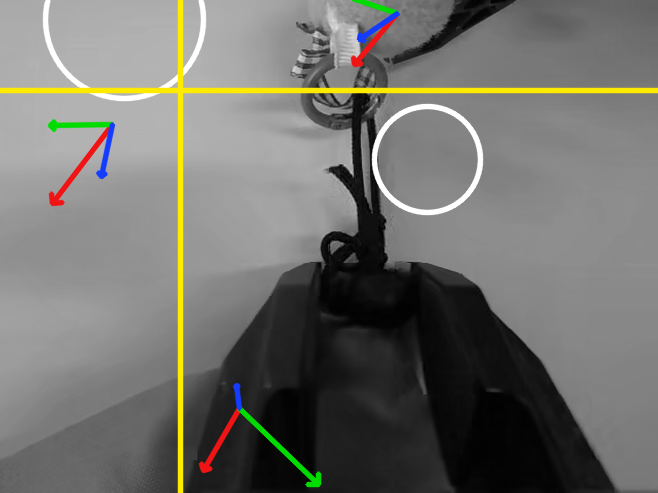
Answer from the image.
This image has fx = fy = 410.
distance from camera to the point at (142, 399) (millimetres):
86
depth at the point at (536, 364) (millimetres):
66
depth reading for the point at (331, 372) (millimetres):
89
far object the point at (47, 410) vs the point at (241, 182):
point at (241, 182)
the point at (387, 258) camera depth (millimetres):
100
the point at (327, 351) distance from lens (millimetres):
91
